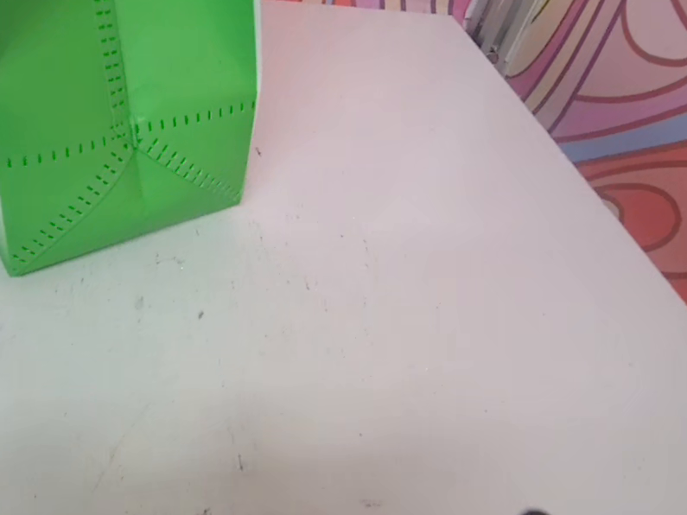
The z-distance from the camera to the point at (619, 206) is 44.1 centimetres.
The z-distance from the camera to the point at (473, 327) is 28.3 centimetres.
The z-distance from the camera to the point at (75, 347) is 21.3 centimetres.
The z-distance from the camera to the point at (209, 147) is 24.5 centimetres.
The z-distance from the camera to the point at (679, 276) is 40.0 centimetres.
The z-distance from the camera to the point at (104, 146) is 20.8 centimetres.
